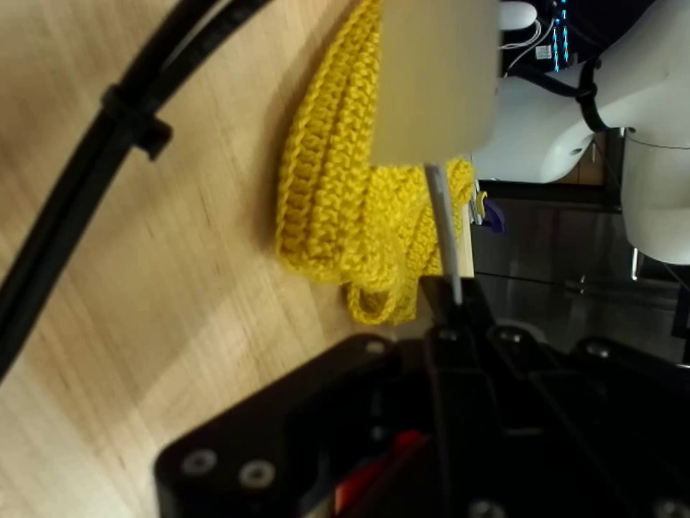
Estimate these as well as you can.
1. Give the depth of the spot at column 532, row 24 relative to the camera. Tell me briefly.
Close to 813 mm.
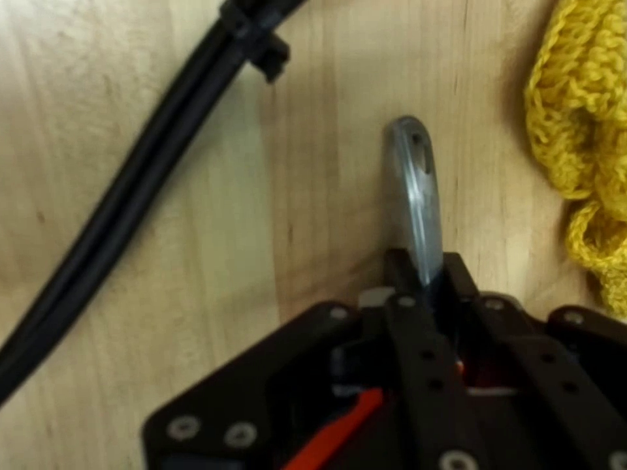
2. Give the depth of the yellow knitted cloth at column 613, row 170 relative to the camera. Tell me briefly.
Close to 179 mm.
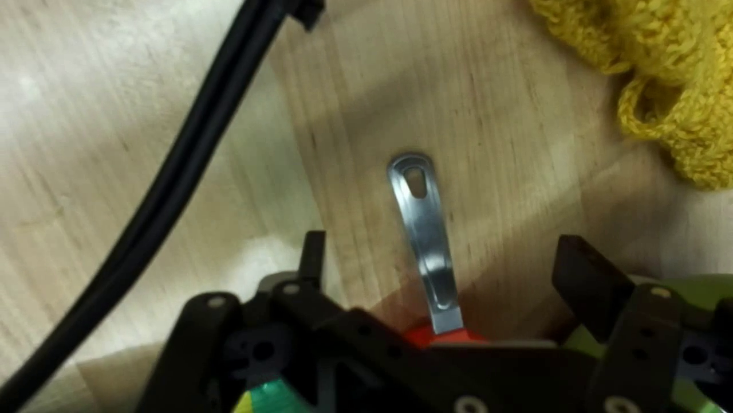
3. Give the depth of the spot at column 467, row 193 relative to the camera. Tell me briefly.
Close to 194 mm.
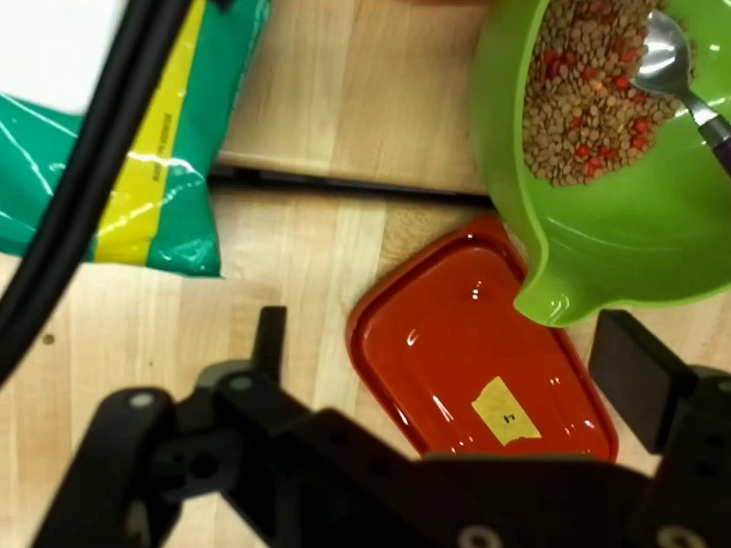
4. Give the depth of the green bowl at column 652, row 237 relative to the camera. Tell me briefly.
Close to 310 mm.
